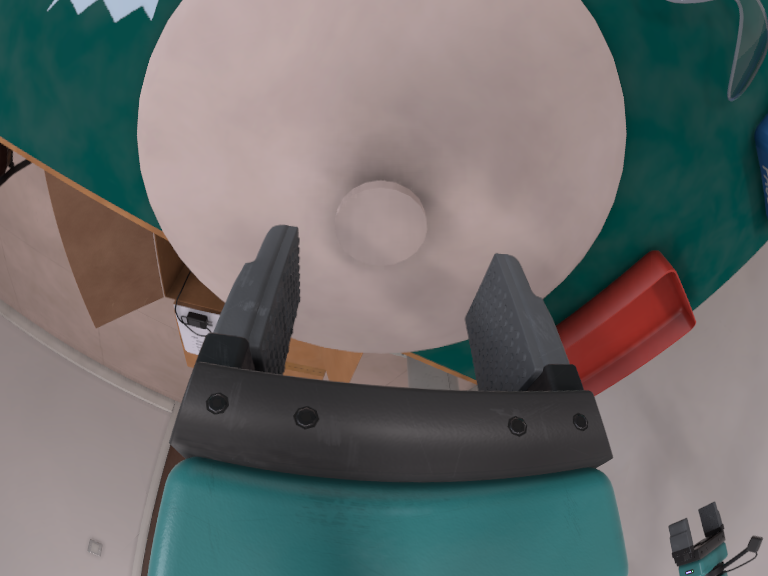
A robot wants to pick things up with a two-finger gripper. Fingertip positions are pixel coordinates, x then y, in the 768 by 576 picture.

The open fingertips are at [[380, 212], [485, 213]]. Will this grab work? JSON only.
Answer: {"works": false, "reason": "finger_hits_object"}

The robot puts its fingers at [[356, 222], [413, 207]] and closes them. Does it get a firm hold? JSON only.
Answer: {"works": false, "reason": "too_narrow"}

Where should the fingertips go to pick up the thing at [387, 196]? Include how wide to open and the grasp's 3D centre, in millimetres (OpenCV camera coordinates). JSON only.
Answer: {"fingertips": [[318, 205], [445, 205]], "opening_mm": 62, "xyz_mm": [-1, -40, 160]}

